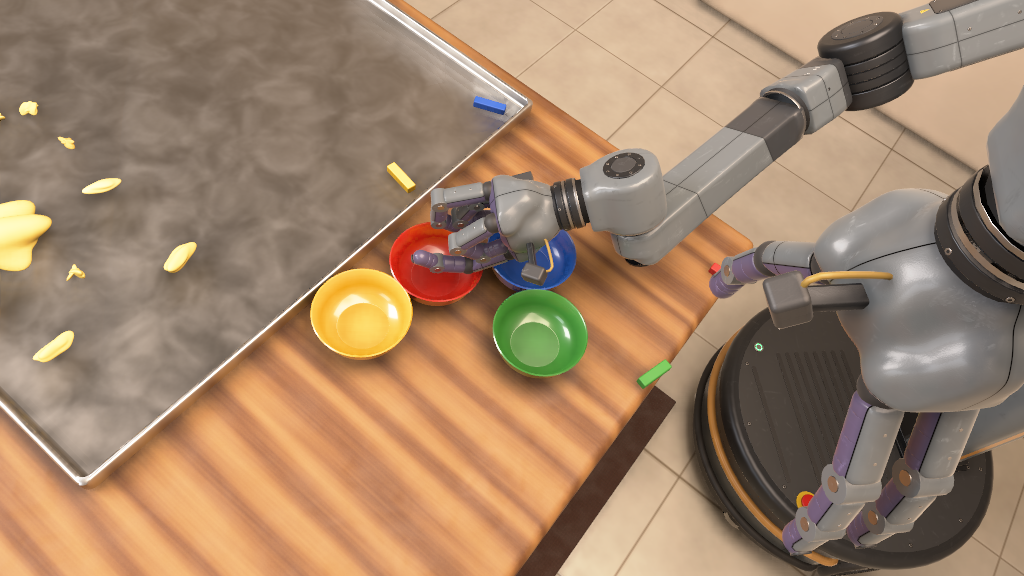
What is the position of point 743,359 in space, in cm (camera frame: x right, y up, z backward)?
(49.2, -15.2, -147.1)

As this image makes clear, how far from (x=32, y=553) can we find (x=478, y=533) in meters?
0.449

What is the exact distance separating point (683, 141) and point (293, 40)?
1361 mm

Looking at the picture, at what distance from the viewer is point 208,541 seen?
0.722 m

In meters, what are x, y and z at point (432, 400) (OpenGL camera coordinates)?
(-0.096, -0.136, -0.836)

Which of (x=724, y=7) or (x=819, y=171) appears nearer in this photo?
(x=819, y=171)

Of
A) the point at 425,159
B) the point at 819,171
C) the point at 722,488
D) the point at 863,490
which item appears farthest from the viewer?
the point at 819,171

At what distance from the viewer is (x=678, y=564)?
58.89 inches

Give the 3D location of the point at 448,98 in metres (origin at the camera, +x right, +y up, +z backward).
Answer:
(-0.098, 0.294, -1.073)

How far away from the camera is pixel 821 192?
2.113 meters

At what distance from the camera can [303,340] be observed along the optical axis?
0.848 meters

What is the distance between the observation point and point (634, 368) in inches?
35.48

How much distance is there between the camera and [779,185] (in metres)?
2.099

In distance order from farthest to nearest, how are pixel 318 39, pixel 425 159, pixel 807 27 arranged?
pixel 807 27 > pixel 318 39 > pixel 425 159

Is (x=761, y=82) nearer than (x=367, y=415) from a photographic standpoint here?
No

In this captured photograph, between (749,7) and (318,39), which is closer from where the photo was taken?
(318,39)

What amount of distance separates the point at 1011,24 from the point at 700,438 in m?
0.974

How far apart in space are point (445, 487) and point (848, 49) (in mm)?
756

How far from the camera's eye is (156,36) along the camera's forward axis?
1041 millimetres

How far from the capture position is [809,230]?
2029mm

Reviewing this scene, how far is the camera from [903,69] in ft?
3.000

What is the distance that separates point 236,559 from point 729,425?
100.1 cm

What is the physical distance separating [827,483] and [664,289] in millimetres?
607
